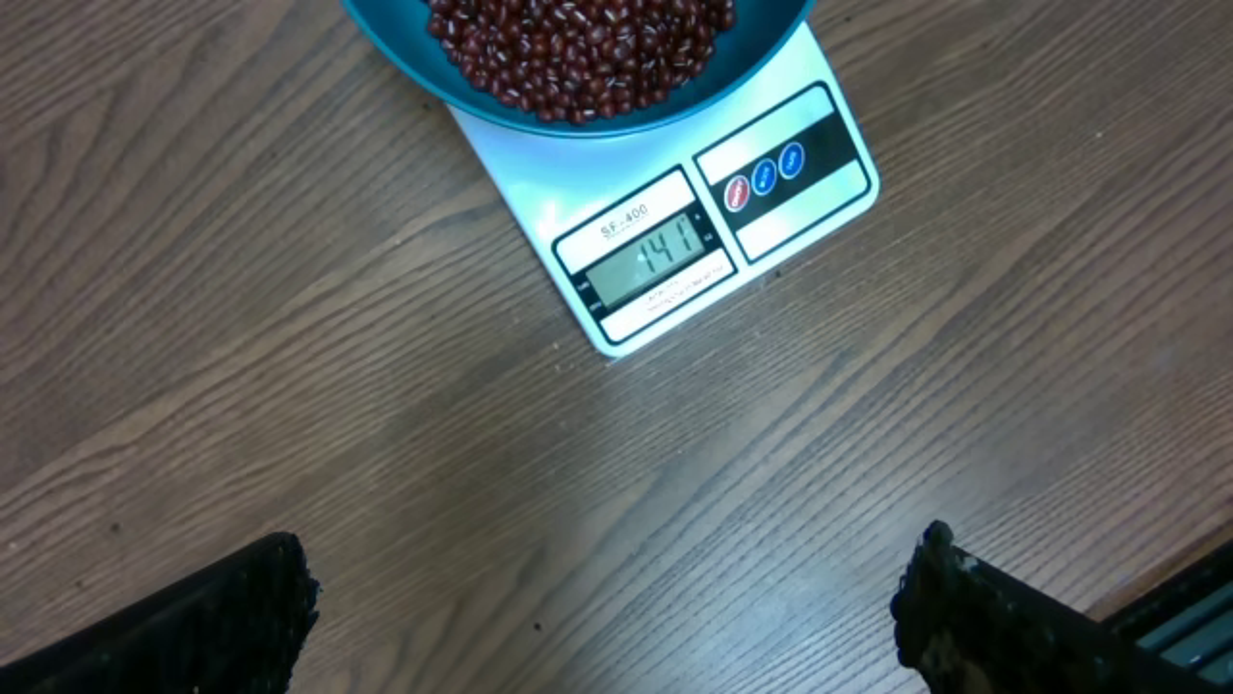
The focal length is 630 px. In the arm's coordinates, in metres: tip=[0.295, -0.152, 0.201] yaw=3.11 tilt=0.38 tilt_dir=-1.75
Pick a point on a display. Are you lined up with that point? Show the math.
Display: at (648, 251)
Going straight down, the gripper lands at: (590, 383)
Gap right in the image ≈ 0.025 m
Gap up in the image ≈ 0.063 m
Image right, in the arm's axes = (cos(yaw), sin(yaw)) = (cos(3.11), sin(3.11)) = (-1.000, 0.032)
Image up, in the arm's axes = (-sin(yaw), cos(yaw)) = (-0.032, -1.000)
Move = gap right * image right + gap up * image up = 0.025 * (-1.000, 0.032) + 0.063 * (-0.032, -1.000) = (-0.027, -0.062) m
New position = tip + move = (0.295, -0.152) + (-0.027, -0.062) = (0.268, -0.214) m
Distance to move = sqrt((-0.027)^2 + (-0.062)^2) = 0.068 m
Lined up (within 0.02 m)? 0.068 >= 0.02, so no
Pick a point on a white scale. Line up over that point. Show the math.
White scale: at (577, 184)
Going straight down, the gripper lands at: (590, 383)
Gap right in the image ≈ -0.007 m
Gap up in the image ≈ 0.091 m
Image right, in the arm's axes = (cos(yaw), sin(yaw)) = (cos(3.11), sin(3.11)) = (-1.000, 0.032)
Image up, in the arm's axes = (-sin(yaw), cos(yaw)) = (-0.032, -1.000)
Move = gap right * image right + gap up * image up = -0.007 * (-1.000, 0.032) + 0.091 * (-0.032, -1.000) = (0.004, -0.091) m
New position = tip + move = (0.295, -0.152) + (0.004, -0.091) = (0.299, -0.243) m
Distance to move = sqrt(0.004^2 + (-0.091)^2) = 0.091 m
Lined up before the move (within 0.02 m)? 0.091 >= 0.02, so no
